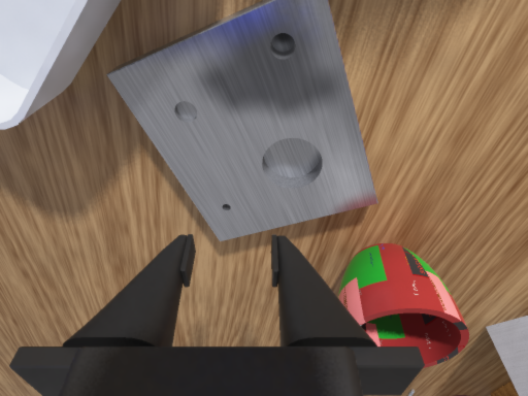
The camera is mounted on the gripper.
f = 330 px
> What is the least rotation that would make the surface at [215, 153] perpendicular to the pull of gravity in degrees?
0 deg.
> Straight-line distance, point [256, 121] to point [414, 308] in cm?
13.7 cm.
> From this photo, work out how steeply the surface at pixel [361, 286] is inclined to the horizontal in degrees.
84 deg.
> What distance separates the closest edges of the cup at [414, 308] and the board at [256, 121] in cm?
4.1 cm.
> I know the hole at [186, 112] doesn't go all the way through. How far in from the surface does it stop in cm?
0.4 cm.
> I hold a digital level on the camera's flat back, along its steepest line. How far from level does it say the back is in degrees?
39 deg.
